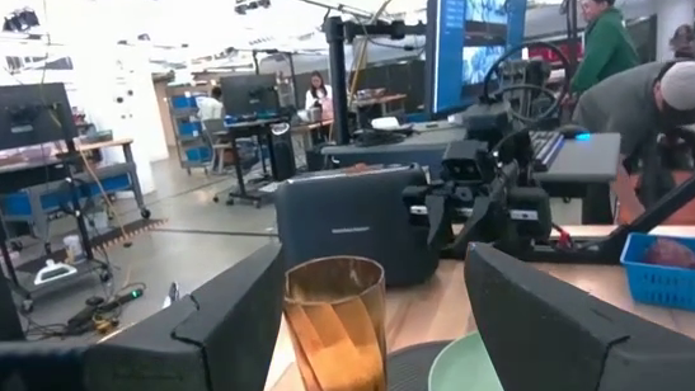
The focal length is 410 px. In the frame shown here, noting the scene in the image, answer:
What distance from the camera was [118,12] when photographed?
15.981 ft

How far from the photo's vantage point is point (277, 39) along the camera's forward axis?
17.304 feet

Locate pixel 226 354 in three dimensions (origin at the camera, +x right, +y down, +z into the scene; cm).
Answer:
(-1.9, 2.6, 6.6)

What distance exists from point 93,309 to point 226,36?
3815 mm

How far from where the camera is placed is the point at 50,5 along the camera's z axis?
434.7 cm

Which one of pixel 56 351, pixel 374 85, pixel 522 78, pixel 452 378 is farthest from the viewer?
pixel 374 85

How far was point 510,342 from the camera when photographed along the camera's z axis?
0.276 ft

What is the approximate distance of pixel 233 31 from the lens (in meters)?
5.234

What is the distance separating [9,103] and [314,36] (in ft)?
11.449

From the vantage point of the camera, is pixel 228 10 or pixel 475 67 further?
pixel 228 10

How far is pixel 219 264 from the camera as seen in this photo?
3.249m

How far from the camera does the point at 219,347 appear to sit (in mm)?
63

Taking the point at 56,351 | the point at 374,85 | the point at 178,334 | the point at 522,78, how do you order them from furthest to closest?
the point at 374,85
the point at 522,78
the point at 178,334
the point at 56,351

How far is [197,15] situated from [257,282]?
5855 mm

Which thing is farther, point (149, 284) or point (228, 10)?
point (228, 10)

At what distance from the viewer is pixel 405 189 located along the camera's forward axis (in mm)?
581

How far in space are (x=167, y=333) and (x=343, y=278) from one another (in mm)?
320

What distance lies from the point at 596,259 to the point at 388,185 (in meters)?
0.352

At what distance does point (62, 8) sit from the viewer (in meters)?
4.434

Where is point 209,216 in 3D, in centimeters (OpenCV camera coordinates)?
(-155.8, 23.4, 459.4)

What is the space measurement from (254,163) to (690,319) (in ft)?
17.076

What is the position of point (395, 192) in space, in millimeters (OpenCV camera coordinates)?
(68, -5, 587)
